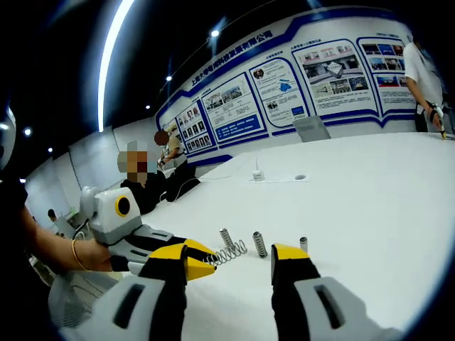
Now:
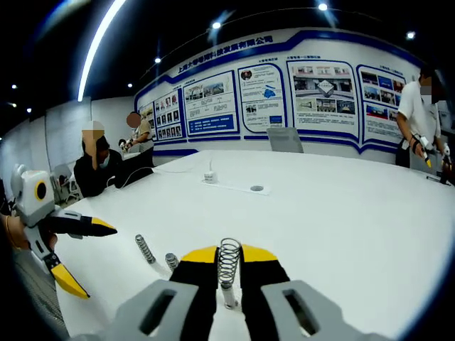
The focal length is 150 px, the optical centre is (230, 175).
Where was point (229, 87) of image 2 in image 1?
[245, 88]
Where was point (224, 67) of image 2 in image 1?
[235, 71]
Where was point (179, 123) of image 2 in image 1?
[206, 133]
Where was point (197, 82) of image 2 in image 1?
[213, 91]
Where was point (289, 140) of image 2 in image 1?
[315, 128]
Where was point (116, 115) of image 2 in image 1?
[141, 137]
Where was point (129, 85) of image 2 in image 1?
[147, 107]
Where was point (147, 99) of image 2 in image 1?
[168, 117]
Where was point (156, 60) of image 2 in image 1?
[168, 78]
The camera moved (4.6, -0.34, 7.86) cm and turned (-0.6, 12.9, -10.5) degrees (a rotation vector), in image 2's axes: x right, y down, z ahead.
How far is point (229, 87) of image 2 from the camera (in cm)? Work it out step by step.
Same point in image 1: (245, 88)
Lens distortion: too large to triangulate
Estimated depth ≈ 208.8 cm
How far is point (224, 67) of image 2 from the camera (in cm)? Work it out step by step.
Same point in image 1: (235, 71)
Lens distortion: too large to triangulate
Estimated depth ≈ 199.0 cm
